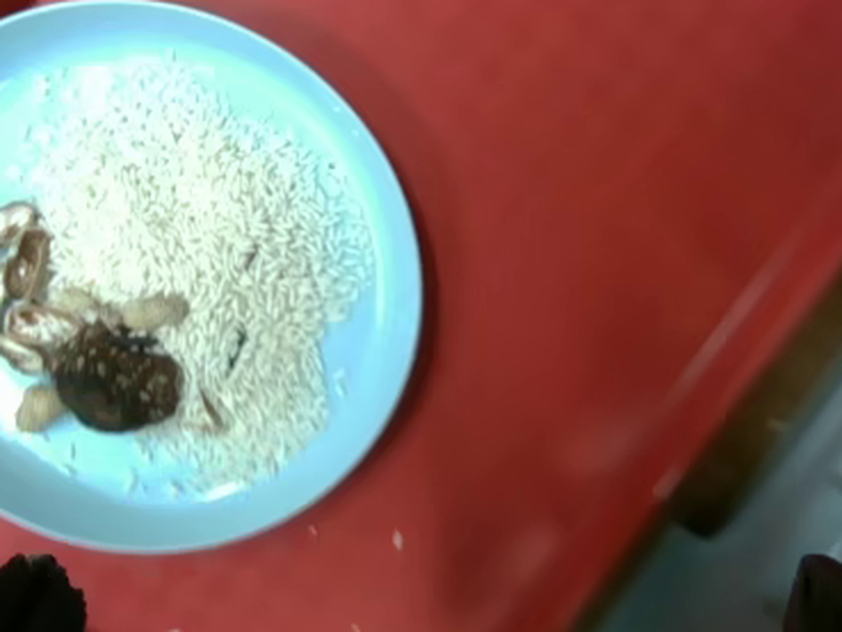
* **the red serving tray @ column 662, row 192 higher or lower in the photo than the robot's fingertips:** Higher
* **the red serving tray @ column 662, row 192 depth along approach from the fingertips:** 0.208 meters
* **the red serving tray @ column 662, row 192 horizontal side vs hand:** Right
